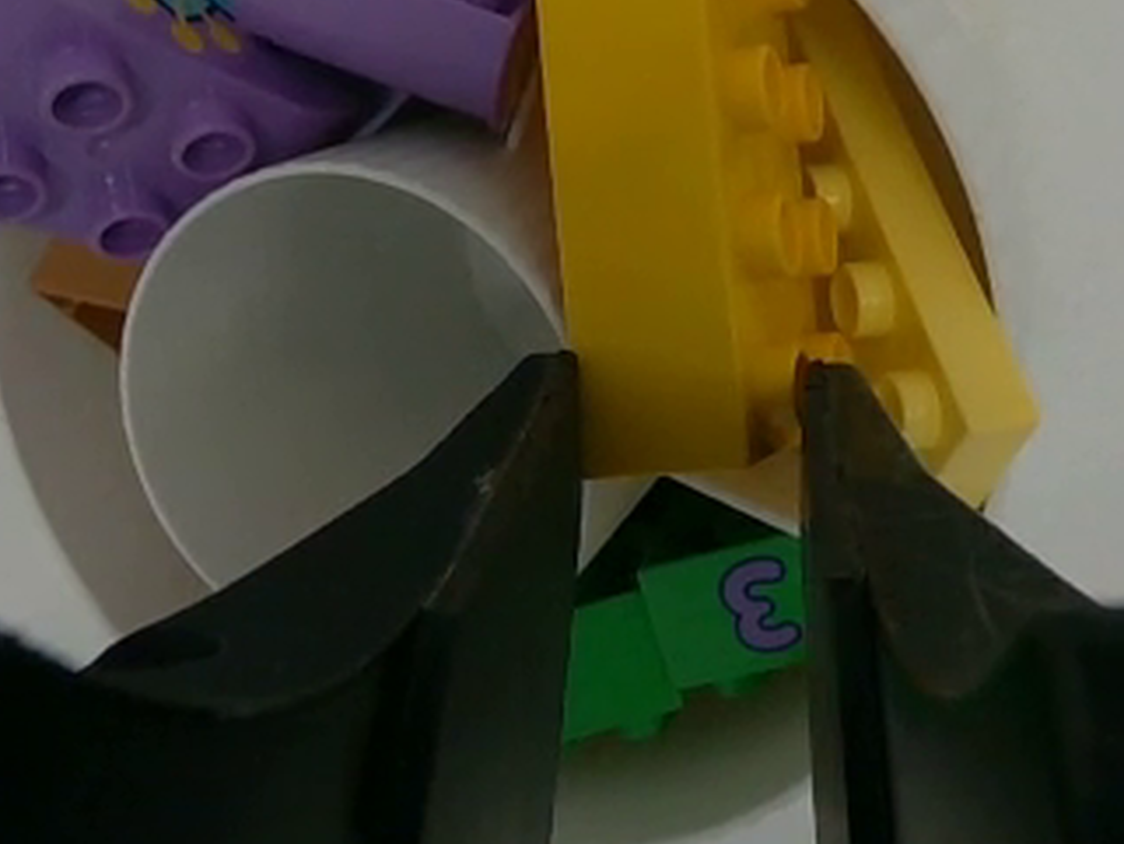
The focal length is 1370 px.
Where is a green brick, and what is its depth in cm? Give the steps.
Position in the image: (726, 618)
Opposite edges: (716, 551), (747, 677)
Span in pixels = √((747 - 716)² + (677 - 551)²) = 130 px
Actual span ≈ 1.9 cm
Distance = focal length × actual span / span in pixels = 1370 × 1.9 / 130 = 20.0 cm
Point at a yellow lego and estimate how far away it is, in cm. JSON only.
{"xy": [751, 218], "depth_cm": 14.6}
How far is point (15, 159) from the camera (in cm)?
14.7
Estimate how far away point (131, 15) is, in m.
0.15
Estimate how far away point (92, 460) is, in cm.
20.7
